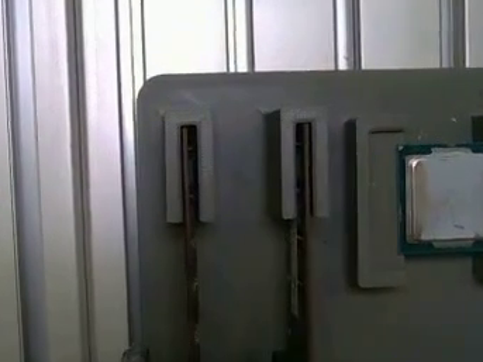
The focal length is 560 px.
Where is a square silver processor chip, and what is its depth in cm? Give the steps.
Position in the image: (451, 195)
Opposite edges: (452, 148), (452, 244)
Size in pixels = 244 - 148 = 96 px
Actual size ≈ 3.2 cm
Distance = focal length * actual size / size in pixels = 560 * 3.2 / 96 = 18.7 cm
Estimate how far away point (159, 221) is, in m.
0.193
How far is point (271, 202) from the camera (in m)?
0.192
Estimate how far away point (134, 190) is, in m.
0.200
